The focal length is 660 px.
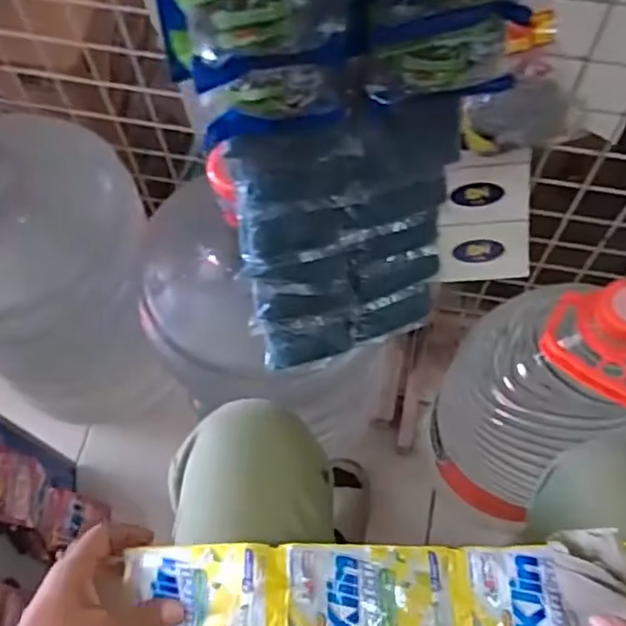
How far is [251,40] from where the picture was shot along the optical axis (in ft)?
1.075

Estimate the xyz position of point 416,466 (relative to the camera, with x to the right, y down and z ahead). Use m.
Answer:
(0.150, 0.224, 0.938)

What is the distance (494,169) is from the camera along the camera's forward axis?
2.058 feet

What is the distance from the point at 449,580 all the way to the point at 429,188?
29.1 centimetres

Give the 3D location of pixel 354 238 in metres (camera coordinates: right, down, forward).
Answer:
(0.034, -0.058, 0.533)

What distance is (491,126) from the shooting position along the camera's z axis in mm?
558

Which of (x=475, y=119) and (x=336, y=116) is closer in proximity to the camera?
(x=336, y=116)

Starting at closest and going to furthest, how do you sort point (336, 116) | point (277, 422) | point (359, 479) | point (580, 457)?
point (336, 116) < point (277, 422) < point (580, 457) < point (359, 479)

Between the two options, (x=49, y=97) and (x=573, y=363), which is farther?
(x=49, y=97)

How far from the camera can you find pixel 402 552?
444 mm

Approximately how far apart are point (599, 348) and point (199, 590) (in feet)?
1.202

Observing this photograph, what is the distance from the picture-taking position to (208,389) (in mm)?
708

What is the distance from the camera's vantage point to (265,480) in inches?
17.99

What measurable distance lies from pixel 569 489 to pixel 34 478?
1.770ft

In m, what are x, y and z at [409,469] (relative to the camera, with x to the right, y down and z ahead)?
(0.141, 0.230, 0.939)

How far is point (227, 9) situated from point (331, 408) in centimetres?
51.9

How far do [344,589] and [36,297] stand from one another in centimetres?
47.8

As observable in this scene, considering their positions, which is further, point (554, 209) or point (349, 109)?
point (554, 209)

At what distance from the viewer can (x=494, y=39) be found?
0.388m

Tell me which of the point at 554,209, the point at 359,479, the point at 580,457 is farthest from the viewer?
the point at 359,479

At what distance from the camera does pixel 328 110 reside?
0.413 meters

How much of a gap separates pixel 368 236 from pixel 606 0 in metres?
0.235

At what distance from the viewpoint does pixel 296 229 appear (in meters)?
0.512
